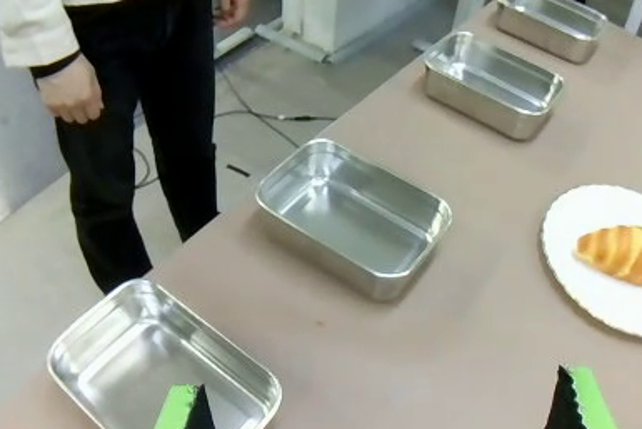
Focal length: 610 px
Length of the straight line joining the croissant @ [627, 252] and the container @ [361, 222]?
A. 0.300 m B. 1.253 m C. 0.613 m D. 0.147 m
A
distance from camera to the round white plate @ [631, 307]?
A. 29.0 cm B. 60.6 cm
B
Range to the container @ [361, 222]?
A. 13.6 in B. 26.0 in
B
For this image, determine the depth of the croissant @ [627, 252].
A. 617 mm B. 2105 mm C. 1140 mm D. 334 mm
A
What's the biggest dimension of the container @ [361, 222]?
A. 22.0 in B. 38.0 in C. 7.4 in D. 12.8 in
C
